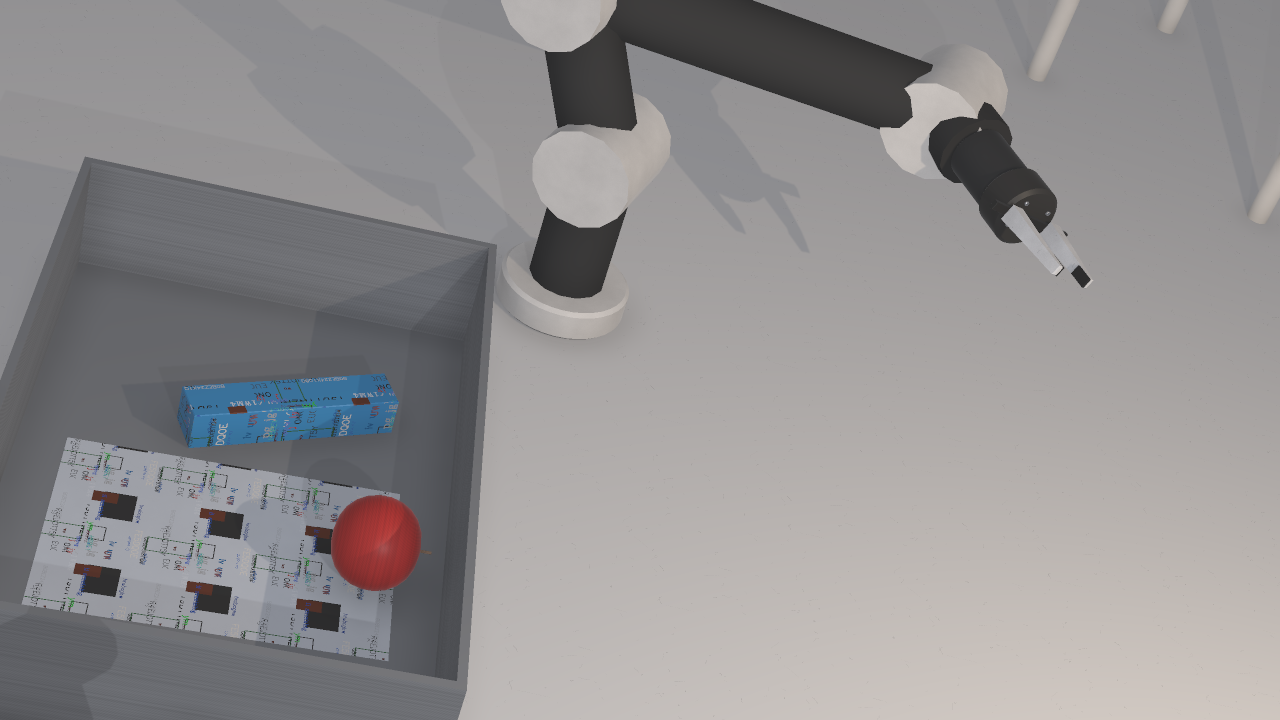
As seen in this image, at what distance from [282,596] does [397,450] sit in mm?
232

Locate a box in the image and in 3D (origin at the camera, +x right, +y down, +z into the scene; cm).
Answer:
[286, 410], at (-32.0, 4.6, 186.1)

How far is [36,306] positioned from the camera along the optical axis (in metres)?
1.756

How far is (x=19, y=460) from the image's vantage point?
1773 mm

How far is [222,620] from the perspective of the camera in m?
1.689

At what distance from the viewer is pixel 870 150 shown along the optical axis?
263.3 centimetres

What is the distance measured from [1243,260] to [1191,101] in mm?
429

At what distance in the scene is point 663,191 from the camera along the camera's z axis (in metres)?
2.417

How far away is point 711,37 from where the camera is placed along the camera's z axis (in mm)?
1998

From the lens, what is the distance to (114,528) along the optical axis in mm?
1739

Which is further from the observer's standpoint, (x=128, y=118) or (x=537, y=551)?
(x=128, y=118)

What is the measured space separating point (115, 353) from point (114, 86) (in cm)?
47.8

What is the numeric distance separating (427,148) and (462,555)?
0.788m

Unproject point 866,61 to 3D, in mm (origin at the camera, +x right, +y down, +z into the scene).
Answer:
(225, -297, 2045)

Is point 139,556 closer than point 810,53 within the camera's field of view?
Yes

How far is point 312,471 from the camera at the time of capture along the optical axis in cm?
186.2

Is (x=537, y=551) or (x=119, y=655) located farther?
(x=537, y=551)

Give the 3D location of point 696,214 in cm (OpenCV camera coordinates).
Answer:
(6.6, -17.0, 239.6)
